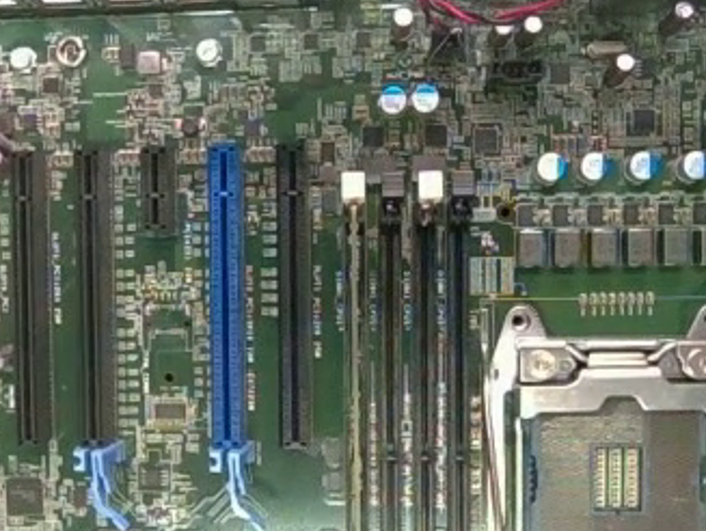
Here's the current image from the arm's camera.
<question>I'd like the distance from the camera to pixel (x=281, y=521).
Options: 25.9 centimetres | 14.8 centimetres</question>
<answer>25.9 centimetres</answer>
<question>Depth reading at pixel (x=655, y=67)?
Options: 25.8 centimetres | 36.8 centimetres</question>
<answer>25.8 centimetres</answer>
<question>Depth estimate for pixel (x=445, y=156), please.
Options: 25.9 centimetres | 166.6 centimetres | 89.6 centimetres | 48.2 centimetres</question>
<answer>25.9 centimetres</answer>
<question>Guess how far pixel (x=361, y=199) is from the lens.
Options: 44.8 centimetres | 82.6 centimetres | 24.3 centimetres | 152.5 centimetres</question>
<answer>24.3 centimetres</answer>
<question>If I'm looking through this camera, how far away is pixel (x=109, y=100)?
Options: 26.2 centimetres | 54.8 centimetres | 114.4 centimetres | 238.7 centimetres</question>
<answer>26.2 centimetres</answer>
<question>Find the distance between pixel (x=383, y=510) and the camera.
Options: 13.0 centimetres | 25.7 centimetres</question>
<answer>25.7 centimetres</answer>
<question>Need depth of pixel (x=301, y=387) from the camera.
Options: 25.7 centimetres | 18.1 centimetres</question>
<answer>25.7 centimetres</answer>
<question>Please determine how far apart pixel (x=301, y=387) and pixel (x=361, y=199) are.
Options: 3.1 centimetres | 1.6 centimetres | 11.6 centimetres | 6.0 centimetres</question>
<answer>6.0 centimetres</answer>
